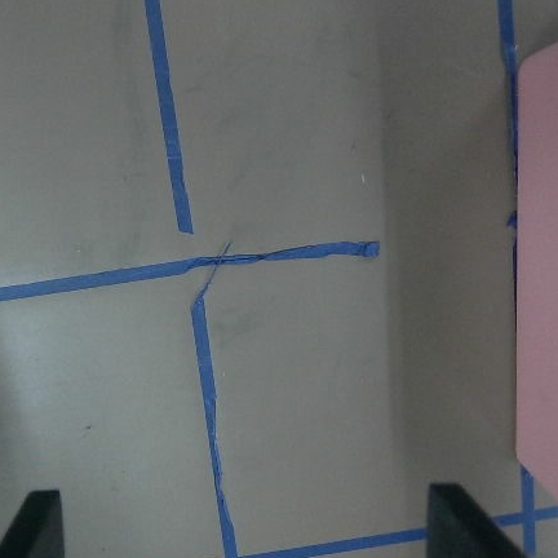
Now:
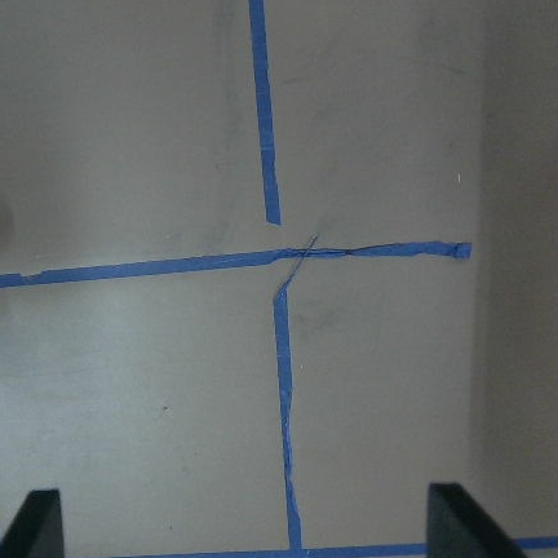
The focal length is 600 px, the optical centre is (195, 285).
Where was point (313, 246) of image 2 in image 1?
[226, 252]
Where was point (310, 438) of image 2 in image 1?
[238, 445]
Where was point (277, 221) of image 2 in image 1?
[189, 230]
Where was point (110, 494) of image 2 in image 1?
hidden
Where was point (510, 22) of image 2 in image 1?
[401, 25]
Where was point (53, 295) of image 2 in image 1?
out of view
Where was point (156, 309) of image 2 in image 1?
[73, 326]
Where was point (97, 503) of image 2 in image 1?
hidden
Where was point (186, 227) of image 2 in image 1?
[97, 241]
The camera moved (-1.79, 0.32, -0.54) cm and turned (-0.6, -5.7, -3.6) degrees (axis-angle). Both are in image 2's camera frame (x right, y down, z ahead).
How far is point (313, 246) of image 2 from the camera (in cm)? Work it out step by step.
Same point in image 1: (226, 252)
Lens distortion: small
Corrected for the turn = (226, 252) rotated by (0.6, 5.7, 3.6) degrees = (289, 249)
Parallax in x = 289 - 313 = -24 px
Pixels from centre = 289 - 195 = 94 px
Depth = (focal length * move right - pixels from centre * move ahead) / parallax = (600 * (-1.79) - 94 * (-0.54)) / (-24) = (-1074 - (-50.76)) / (-24) = -1023.24 / (-24) = 42.6 cm
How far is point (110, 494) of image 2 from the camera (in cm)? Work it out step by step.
Same point in image 1: hidden, so can't triangulate
Estimated depth ≈ 47.0 cm
